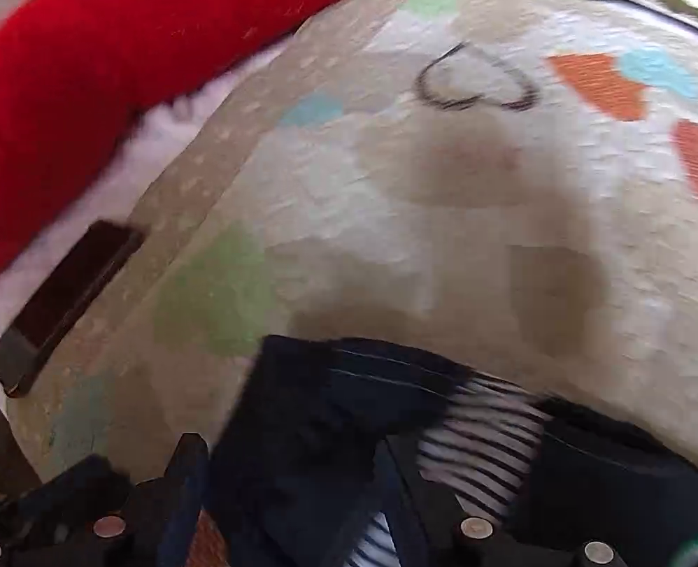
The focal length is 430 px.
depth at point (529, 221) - 23 cm
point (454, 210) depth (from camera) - 25 cm
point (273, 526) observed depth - 15 cm
